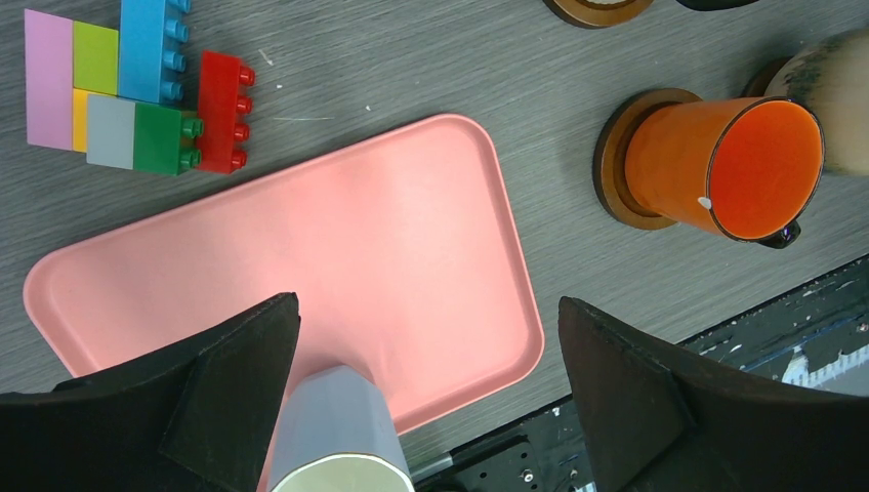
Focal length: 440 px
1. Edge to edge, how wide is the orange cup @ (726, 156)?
8cm
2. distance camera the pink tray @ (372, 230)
31cm
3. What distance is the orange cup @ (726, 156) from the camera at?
27cm
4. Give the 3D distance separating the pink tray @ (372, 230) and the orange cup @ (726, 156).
23cm
